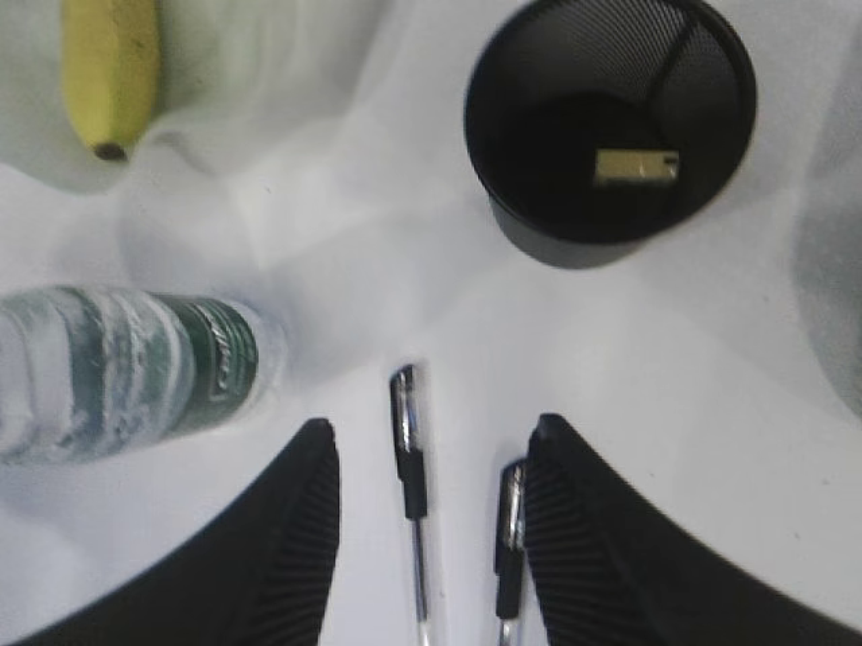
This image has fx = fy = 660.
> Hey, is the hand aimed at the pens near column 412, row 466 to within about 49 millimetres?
no
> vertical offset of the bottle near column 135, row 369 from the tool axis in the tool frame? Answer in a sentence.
The TCP, moving up or down in the gripper's own frame to center on the bottle near column 135, row 369, needs to go 3.2 centimetres down.
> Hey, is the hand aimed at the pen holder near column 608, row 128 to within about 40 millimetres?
no
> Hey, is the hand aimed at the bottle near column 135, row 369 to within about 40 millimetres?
no
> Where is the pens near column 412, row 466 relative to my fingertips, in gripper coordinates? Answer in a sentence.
The fingertips will meet the pens near column 412, row 466 after a gripper-frame move of 0.4 centimetres to the left, 11.4 centimetres down and 13.4 centimetres forward.
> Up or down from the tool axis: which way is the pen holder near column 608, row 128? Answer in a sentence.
To aim directly at the pen holder near column 608, row 128, the end effector must shift, in its own frame, up.
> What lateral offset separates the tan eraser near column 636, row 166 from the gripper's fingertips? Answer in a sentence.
With respect to the gripper tips, the lateral displacement of the tan eraser near column 636, row 166 is 8.7 centimetres to the right.
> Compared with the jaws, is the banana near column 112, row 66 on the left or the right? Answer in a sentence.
Measured against the claw, the banana near column 112, row 66 lies left.
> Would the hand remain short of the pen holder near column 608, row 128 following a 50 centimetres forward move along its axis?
no
